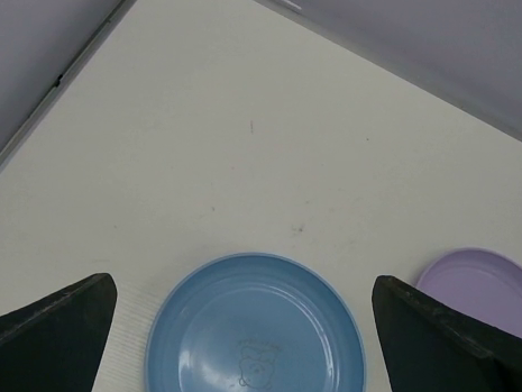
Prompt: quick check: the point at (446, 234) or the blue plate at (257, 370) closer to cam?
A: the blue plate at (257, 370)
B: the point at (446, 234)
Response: A: the blue plate at (257, 370)

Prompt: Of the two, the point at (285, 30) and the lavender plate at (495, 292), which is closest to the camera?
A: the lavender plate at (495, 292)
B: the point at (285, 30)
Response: A: the lavender plate at (495, 292)

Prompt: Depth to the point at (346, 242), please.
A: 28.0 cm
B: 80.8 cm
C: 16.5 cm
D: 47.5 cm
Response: D: 47.5 cm

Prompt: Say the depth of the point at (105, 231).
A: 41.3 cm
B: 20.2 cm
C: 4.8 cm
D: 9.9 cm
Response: A: 41.3 cm

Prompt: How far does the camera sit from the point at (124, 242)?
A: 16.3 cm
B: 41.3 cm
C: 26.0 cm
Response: B: 41.3 cm

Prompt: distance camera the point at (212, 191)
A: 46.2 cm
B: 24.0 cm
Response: A: 46.2 cm

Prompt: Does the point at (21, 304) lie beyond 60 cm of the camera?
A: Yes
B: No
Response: B: No

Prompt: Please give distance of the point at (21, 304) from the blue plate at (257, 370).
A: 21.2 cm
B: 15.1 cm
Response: A: 21.2 cm

